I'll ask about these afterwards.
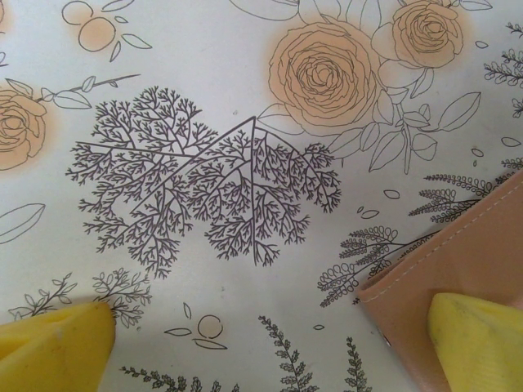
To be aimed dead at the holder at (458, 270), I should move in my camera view up.
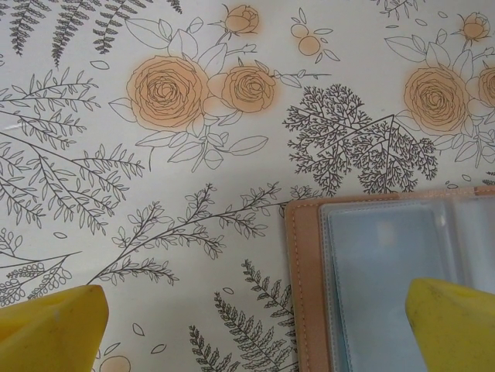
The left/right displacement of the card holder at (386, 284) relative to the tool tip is 0.065 metres to the right.
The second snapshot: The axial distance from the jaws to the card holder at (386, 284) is 0.042 metres.
